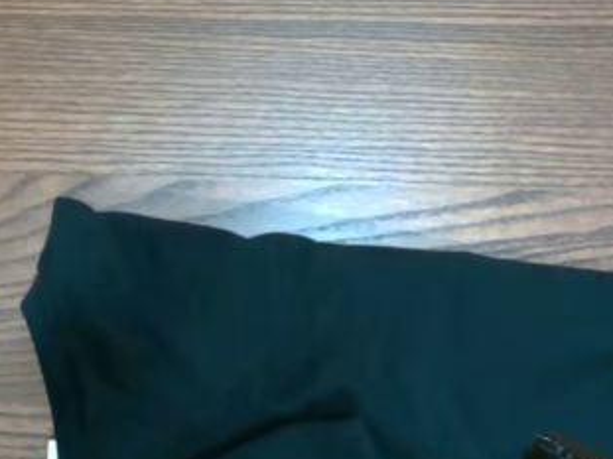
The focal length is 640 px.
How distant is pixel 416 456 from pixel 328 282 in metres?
0.096

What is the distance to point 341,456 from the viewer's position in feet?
1.067

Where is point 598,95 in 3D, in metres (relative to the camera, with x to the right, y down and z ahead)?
(0.160, -0.075, 0.380)

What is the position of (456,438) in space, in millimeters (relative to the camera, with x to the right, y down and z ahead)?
(73, 104, 331)

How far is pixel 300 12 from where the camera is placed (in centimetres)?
36.0

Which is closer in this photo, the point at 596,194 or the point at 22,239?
the point at 22,239

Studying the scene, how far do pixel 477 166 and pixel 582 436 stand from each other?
147mm

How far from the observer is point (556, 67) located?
1.242 ft

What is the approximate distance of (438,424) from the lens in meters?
0.331

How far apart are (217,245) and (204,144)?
0.056 m

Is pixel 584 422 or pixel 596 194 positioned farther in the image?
pixel 596 194

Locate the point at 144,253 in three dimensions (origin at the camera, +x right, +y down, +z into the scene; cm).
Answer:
(-8.3, 1.2, 32.2)

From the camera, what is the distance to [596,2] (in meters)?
0.388

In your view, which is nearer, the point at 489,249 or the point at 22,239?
the point at 22,239

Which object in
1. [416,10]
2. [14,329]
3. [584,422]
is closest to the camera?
[14,329]

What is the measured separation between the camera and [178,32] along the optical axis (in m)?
0.347

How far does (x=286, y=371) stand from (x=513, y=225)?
146mm

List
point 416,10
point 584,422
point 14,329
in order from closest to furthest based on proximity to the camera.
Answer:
point 14,329, point 584,422, point 416,10

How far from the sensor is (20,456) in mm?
305

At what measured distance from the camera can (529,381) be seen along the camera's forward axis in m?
0.340

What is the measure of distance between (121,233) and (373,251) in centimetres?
13.2

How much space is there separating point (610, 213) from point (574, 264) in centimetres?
3.6

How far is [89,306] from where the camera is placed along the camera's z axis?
1.027 feet
